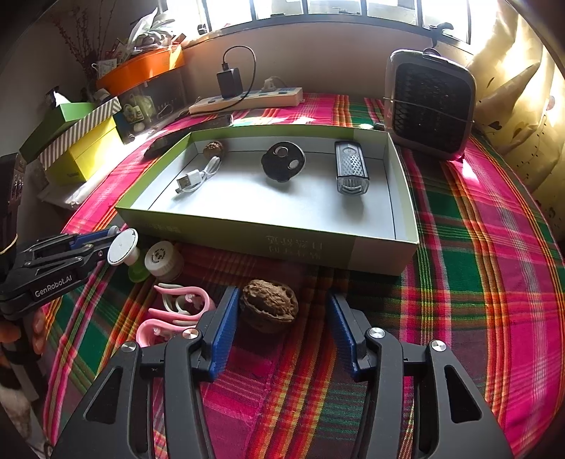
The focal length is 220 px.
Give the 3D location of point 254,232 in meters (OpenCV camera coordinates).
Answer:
(-0.016, -0.002, 0.128)

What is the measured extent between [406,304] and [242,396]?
0.368ft

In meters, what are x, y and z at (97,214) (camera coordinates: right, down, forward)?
(-0.262, -0.033, 0.229)

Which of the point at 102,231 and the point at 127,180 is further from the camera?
the point at 127,180

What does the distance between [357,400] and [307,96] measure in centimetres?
52.0

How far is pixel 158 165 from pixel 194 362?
0.215 metres

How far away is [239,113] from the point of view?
1.239 feet

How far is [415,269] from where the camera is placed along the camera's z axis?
130mm

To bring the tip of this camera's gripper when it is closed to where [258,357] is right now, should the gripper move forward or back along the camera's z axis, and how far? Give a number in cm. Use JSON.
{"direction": "back", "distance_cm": 2.0}

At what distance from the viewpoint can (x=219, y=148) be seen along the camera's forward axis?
0.751 feet

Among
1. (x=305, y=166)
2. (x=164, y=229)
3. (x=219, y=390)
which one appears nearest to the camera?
(x=219, y=390)

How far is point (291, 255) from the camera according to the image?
13.7 centimetres

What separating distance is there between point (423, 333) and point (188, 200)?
22.8 cm

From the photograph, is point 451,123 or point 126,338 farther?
point 451,123

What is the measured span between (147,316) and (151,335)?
2.8 centimetres

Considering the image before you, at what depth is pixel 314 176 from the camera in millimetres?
202

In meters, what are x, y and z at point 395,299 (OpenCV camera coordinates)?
(0.072, 0.040, 0.120)

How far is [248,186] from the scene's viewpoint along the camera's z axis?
204 mm

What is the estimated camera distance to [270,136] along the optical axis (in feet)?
0.749

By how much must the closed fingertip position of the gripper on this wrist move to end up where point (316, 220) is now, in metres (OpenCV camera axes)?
(0.027, -0.050, 0.039)

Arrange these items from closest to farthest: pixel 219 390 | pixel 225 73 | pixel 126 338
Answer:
pixel 219 390 < pixel 126 338 < pixel 225 73

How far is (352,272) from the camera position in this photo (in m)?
0.135

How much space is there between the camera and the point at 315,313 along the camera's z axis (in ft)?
0.402

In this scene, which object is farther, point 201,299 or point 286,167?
point 286,167

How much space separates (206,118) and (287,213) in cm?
36.4

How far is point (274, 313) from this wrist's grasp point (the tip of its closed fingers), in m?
0.024

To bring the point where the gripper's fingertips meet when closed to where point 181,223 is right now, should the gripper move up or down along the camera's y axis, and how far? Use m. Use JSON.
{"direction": "up", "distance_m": 0.046}
